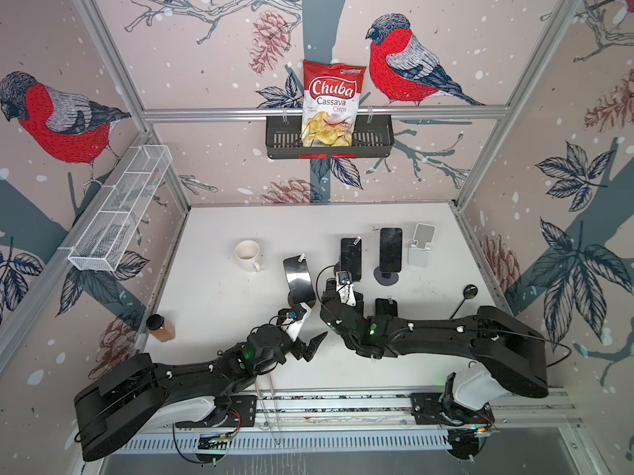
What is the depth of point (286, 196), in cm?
125.5
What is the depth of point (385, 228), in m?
0.939
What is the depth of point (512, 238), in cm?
97.4
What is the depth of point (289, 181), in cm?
119.9
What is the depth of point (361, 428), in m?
0.725
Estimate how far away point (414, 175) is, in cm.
118.6
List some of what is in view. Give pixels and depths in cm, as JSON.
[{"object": "aluminium front rail", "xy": [391, 412], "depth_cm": 75.8}, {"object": "grey round base stand", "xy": [387, 278], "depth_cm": 100.1}, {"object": "white ceramic mug", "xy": [247, 251], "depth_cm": 100.2}, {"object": "large black reflective phone", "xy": [296, 271], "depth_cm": 87.6}, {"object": "tall black phone", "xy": [390, 254], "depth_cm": 94.3}]
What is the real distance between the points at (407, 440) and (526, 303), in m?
0.559
